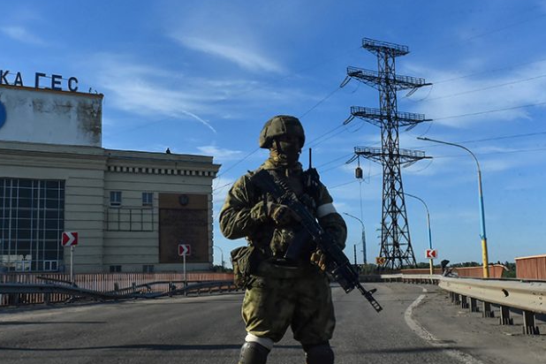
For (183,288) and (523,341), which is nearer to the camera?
(523,341)

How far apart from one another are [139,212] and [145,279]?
664 inches

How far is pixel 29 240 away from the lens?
38.6m

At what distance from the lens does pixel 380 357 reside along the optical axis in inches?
241

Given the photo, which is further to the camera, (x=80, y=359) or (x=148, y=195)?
(x=148, y=195)

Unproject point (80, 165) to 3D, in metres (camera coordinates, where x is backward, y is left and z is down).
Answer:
(-41.83, 14.67, -1.24)

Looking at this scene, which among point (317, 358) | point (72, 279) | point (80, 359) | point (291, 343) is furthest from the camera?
point (72, 279)

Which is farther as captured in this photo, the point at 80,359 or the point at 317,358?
the point at 80,359

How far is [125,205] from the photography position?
43.6 meters

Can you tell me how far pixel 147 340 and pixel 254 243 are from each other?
486cm

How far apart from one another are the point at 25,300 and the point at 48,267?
875 inches

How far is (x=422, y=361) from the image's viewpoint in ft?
19.0

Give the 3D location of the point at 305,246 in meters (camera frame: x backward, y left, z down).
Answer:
(-3.33, -0.18, 0.38)

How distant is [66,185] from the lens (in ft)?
134

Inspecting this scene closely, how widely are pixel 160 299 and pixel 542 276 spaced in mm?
13361

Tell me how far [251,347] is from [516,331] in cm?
648

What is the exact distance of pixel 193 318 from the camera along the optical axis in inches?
446

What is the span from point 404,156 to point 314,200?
6221 centimetres

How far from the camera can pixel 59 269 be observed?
37918 millimetres

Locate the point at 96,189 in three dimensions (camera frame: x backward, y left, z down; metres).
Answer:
(-42.04, 13.49, 0.59)

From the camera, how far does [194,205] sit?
46.3 meters

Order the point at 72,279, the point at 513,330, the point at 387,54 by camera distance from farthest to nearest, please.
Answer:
the point at 387,54 → the point at 72,279 → the point at 513,330

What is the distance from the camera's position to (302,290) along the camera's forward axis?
132 inches
